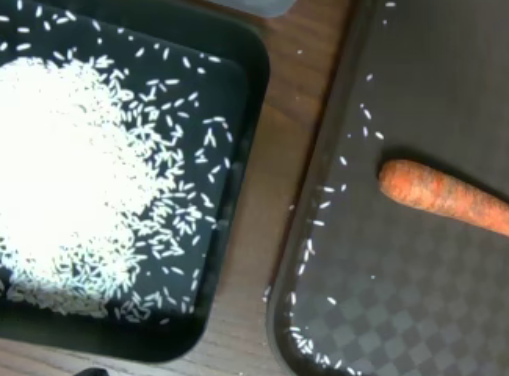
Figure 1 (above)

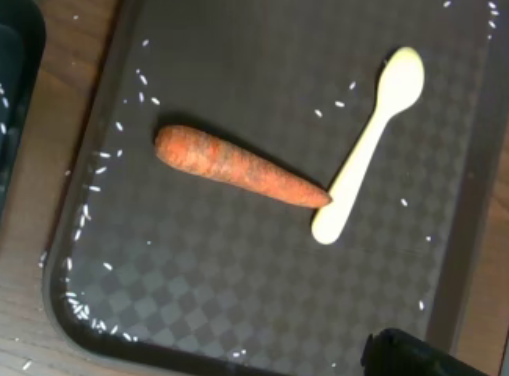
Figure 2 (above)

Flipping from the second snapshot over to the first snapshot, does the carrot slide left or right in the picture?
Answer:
Right.
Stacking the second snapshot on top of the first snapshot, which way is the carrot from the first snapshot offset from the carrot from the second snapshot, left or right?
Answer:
Right.
